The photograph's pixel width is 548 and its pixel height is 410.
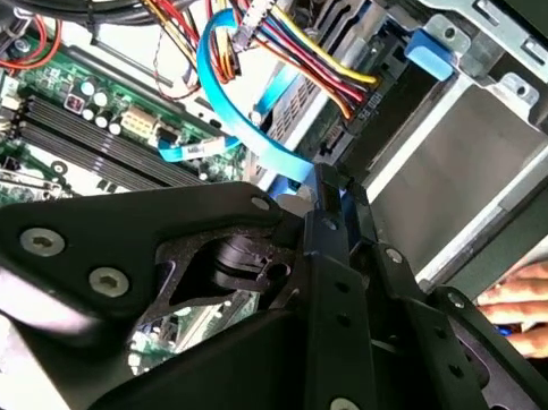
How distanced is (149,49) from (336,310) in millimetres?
266

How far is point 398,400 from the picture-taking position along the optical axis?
0.079m

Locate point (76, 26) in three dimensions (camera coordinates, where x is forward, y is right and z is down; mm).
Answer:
(290, -121, -110)

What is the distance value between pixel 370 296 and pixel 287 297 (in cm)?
2.6

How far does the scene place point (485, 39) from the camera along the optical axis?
6.18 inches

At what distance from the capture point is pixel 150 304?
73 mm

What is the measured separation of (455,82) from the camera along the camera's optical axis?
0.534 ft

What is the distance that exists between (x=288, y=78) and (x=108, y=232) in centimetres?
17.4

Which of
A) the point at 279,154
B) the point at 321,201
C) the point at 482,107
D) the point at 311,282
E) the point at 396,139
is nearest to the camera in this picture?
the point at 311,282

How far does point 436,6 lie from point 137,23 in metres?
0.176

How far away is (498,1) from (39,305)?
0.474 ft

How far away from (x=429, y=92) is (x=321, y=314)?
0.115 metres

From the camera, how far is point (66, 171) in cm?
33.9

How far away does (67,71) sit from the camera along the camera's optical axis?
0.301 meters

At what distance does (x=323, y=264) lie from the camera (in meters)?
0.097

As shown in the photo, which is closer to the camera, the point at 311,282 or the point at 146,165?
the point at 311,282

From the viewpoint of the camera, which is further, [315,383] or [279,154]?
[279,154]

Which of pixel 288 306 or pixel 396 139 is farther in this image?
pixel 396 139

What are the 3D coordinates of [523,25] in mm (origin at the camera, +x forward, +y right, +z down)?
(138, 78, -57)

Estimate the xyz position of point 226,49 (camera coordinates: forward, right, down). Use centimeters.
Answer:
(24.0, -2.4, -8.1)

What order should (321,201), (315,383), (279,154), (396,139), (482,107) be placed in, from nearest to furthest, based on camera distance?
(315,383) < (321,201) < (279,154) < (396,139) < (482,107)

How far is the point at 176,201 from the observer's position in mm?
99

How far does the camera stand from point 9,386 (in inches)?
2.94
